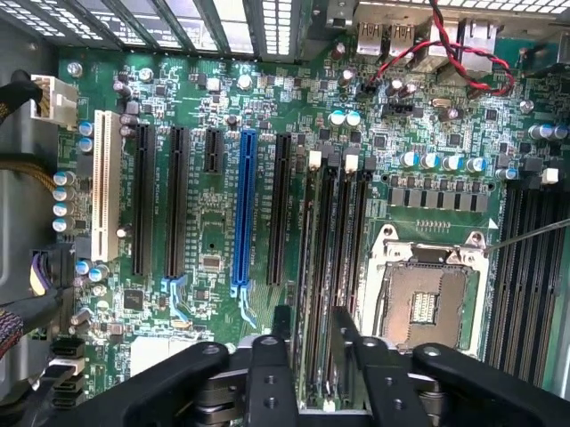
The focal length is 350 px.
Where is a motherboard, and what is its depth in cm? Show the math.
Location: (240, 190)
Edges: (55, 220), (502, 223)
Size in the image = √((502 − 55)² + (223 − 220)²) = 447 px
Physical size ≈ 27.2 cm
Distance = focal length × physical size ÷ size in the image = 350 × 27.2 ÷ 447 = 21.3 cm
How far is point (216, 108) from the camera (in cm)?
20.9
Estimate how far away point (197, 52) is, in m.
0.203
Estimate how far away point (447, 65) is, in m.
0.193
